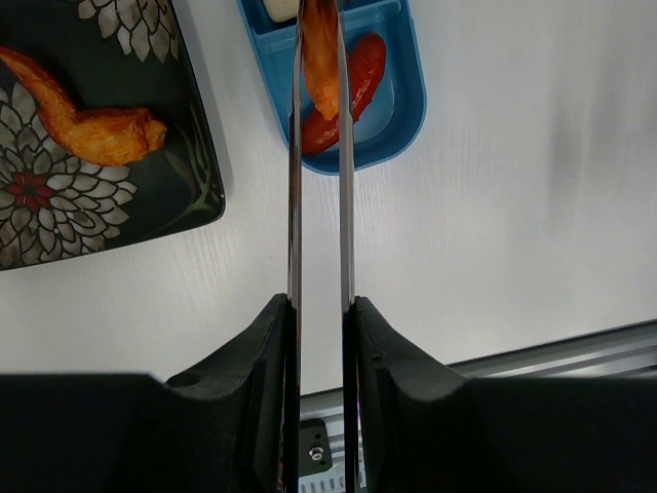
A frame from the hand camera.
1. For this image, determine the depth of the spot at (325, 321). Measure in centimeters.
37.6 centimeters
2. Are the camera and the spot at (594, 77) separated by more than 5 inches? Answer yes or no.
yes
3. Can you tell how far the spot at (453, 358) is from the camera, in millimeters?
417 millimeters
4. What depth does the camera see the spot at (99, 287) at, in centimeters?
32.9 centimeters
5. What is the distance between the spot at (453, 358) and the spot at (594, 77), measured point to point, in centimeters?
28.6 centimeters
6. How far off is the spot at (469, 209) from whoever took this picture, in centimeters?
35.4 centimeters
